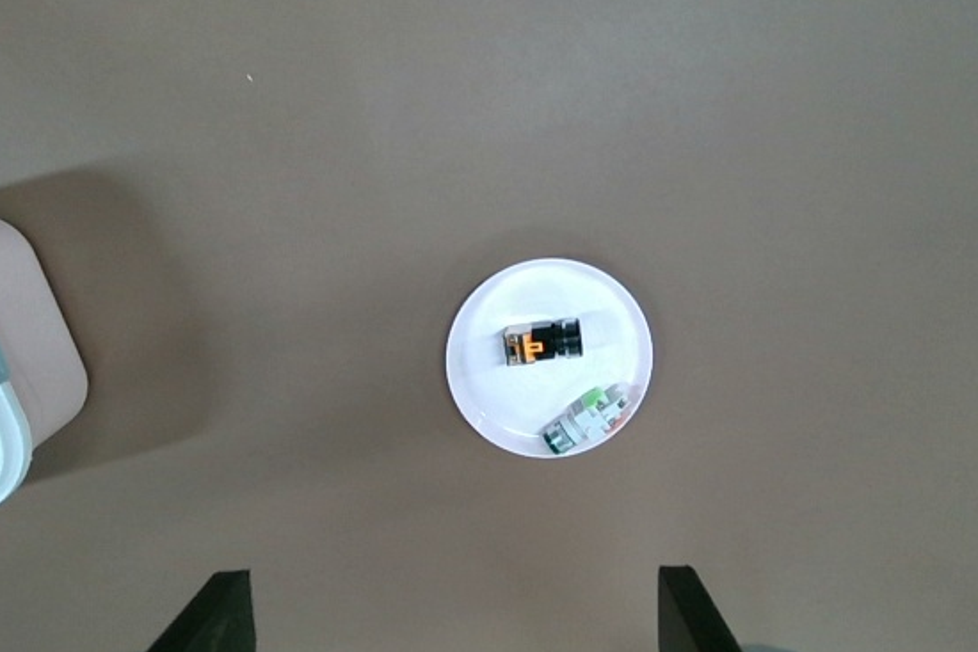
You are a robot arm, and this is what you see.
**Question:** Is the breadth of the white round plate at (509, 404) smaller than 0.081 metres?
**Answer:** No

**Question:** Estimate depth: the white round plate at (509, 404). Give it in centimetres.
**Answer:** Somewhere near 64.0 centimetres.

